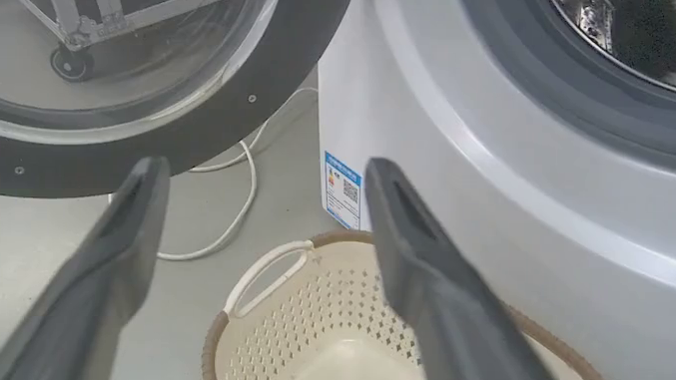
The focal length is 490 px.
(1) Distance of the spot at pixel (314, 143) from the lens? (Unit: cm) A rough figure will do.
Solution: 91
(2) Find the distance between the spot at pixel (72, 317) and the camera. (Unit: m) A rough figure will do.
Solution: 0.07
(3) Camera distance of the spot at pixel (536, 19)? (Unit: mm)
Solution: 416
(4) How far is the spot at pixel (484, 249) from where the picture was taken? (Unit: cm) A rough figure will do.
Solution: 50
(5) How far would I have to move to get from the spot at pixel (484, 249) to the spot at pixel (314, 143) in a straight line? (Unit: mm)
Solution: 471
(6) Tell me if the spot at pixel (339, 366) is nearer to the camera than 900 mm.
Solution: yes
